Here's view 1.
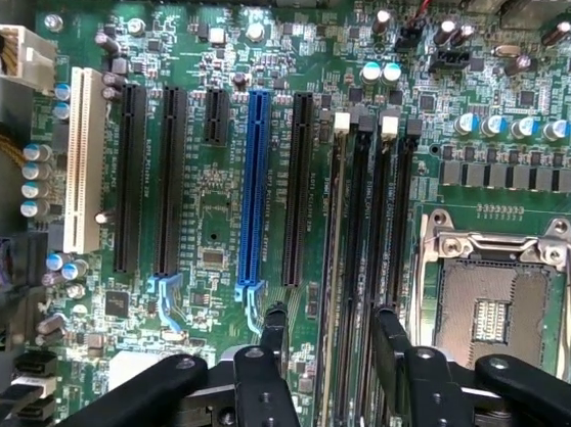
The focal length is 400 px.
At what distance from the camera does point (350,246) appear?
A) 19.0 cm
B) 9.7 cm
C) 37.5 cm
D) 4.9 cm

A)

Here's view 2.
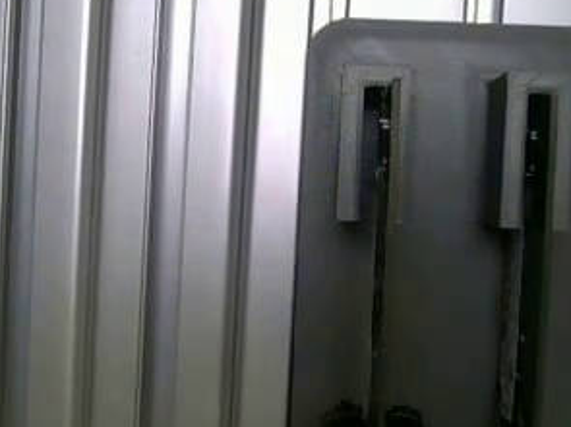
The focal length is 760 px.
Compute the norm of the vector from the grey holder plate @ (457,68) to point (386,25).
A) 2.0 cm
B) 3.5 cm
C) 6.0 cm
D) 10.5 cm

A)

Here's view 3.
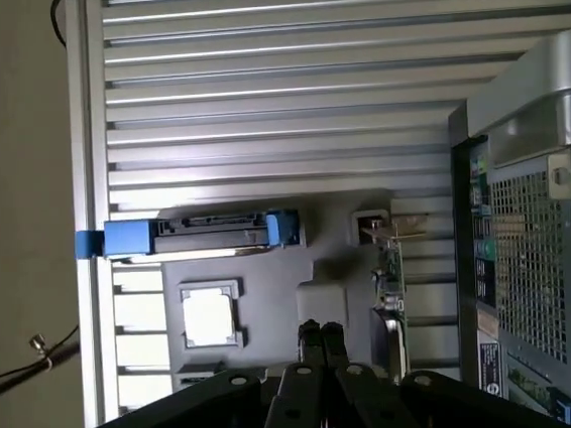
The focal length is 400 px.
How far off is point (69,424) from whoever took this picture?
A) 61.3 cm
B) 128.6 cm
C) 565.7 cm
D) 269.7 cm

B)

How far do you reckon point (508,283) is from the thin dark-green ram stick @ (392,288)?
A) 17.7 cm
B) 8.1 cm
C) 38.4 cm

B)

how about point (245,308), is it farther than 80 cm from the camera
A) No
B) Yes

A)

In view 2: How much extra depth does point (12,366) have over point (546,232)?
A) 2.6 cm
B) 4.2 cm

B)

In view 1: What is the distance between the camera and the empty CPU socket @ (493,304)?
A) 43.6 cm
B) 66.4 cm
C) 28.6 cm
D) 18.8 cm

D)

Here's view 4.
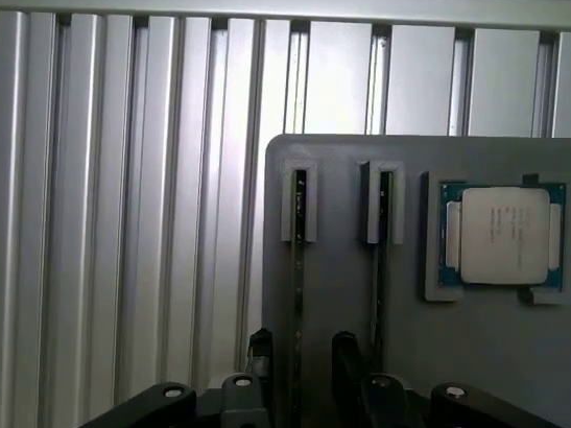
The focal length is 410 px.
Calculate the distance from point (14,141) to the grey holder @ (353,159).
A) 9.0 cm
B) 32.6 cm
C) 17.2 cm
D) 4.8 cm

C)

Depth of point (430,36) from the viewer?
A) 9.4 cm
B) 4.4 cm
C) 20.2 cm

C)

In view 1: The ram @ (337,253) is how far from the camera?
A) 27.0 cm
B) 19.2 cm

B)

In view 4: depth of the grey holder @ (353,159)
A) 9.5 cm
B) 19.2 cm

B)

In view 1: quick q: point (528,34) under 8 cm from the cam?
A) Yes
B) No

B)

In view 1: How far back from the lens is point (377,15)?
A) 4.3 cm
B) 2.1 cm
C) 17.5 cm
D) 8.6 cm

C)

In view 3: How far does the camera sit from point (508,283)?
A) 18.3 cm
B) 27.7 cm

B)

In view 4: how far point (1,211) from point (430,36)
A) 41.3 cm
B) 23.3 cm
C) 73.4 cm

B)

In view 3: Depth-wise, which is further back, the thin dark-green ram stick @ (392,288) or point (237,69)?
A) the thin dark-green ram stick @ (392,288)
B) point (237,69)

B)

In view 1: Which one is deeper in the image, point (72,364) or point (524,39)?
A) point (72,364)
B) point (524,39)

A)

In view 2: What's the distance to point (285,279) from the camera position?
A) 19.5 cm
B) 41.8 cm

A)

